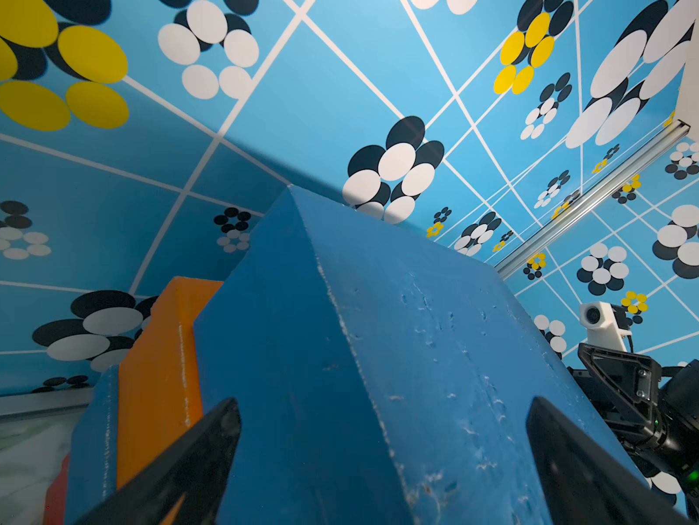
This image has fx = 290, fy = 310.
Straight-line distance, the top blue box near (398, 340) to the spot at (582, 488): 2.8 inches.
The z-distance from the camera to the spot at (57, 52) is 7.9 inches.
From where the picture was taken, the top blue box near (398, 340) is about 5.0 inches away.
